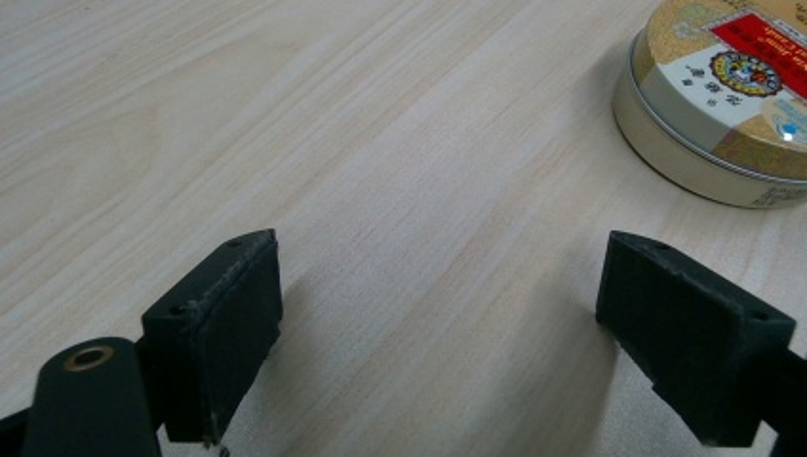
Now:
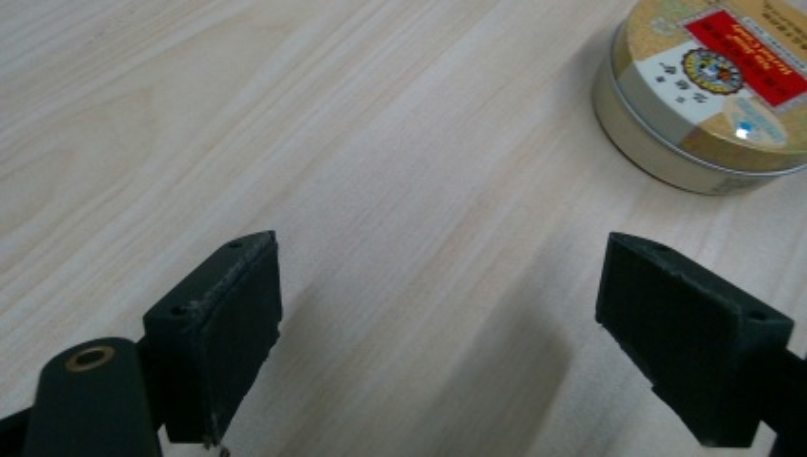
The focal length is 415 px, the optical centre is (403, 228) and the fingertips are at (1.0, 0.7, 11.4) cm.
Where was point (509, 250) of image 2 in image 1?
[525, 268]
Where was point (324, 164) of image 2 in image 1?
[328, 178]
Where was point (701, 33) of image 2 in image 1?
[729, 36]
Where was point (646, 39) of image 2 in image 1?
[669, 43]
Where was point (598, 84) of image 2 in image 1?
[619, 94]
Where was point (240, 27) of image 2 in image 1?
[249, 47]
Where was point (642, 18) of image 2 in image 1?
[663, 23]
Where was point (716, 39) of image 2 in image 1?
[747, 41]
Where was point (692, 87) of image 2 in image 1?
[724, 89]
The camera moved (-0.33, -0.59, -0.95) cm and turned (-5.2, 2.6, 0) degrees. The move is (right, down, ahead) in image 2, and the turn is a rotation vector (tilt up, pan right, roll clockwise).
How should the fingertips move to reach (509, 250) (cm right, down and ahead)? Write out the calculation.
In image 1: (525, 268)
Lens distortion: small
Without the rotation = (525, 268) rotated by (5.2, -2.6, 0) degrees = (504, 230)
Disparity in y = 230 − 250 = -20 px
Pixels from centre = 230 − 228 = 2 px
Depth = (focal length × move down − pixels from centre × move ahead) ÷ disparity = (415 × (-0.59) − 2 × (-0.95)) ÷ (-20) = (-244.85 − (-1.9)) ÷ (-20) = -242.95 ÷ (-20) = 12.1 cm
Right of the camera = (x − centre x) × depth ÷ focal length = (509 − 403) × 12.1 ÷ 415 = 3.1 cm
Down from the camera = (y − centre y) × depth ÷ focal length = (250 − 228) × 12.1 ÷ 415 = 0.6 cm
Offset = (right, down, depth) − fingertips = (3.1, 0.6, 12.1) − (1.0, 0.7, 11.4) = (2.1, -0.1, 0.7) cm
Would the fingertips close on that exact spot? maybe
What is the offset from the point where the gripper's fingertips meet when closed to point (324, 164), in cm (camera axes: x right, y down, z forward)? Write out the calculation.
In image 1: (328, 178)
Lens distortion: small
Without the rotation = (328, 178) rotated by (5.2, -2.6, 0) degrees = (307, 139)
Disparity in y = 139 − 164 = -25 px
Pixels from centre = 139 − 228 = -89 px
Depth = (focal length × move down − pixels from centre × move ahead) ÷ disparity = (415 × (-0.59) − (-89) × (-0.95)) ÷ (-25) = (-244.85 − 84.55) ÷ (-25) = -329.4 ÷ (-25) = 13.2 cm
Right of the camera = (x − centre x) × depth ÷ focal length = (324 − 403) × 13.2 ÷ 415 = -2.5 cm
Down from the camera = (y − centre y) × depth ÷ focal length = (164 − 228) × 13.2 ÷ 415 = -2.0 cm
Offset = (right, down, depth) − fingertips = (-2.5, -2.0, 13.2) − (1.0, 0.7, 11.4) = (-3.5, -2.7, 1.8) cm
Would the fingertips close on that exact spot? no
